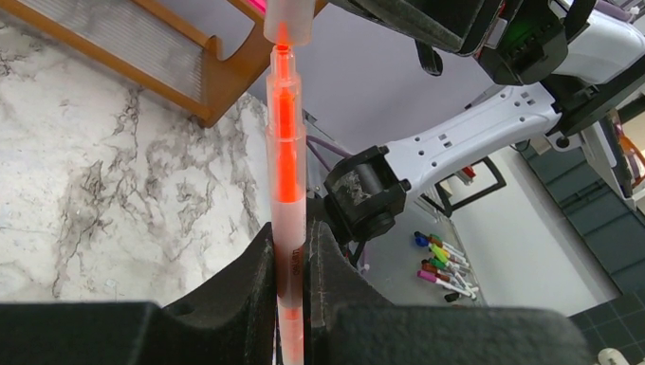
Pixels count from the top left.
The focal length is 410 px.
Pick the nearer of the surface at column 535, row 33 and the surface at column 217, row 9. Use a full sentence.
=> Out of the surface at column 535, row 33 and the surface at column 217, row 9, closest to the camera is the surface at column 535, row 33.
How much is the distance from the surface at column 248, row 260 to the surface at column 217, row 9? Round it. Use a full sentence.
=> A string stretched from the surface at column 248, row 260 to the surface at column 217, row 9 would measure 58 centimeters.
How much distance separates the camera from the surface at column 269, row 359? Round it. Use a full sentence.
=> The distance between the lens and the surface at column 269, row 359 is 11 centimeters.
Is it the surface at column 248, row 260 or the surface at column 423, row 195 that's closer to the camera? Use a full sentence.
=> Between the surface at column 248, row 260 and the surface at column 423, row 195, the one closer to the camera is the surface at column 248, row 260.
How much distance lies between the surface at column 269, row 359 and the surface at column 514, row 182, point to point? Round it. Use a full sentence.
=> Measured in 3D, the distance from the surface at column 269, row 359 to the surface at column 514, row 182 is 284 centimeters.
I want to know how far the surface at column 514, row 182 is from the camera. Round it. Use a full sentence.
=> The surface at column 514, row 182 has a depth from the camera of 266 centimeters.
